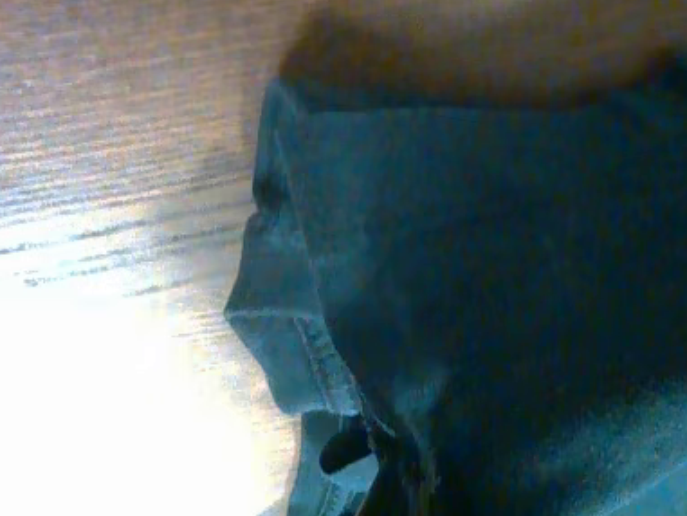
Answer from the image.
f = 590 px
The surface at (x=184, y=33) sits 141 millimeters from the camera.
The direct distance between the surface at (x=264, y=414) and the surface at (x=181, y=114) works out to 104 millimeters.
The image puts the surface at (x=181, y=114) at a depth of 151 millimeters.
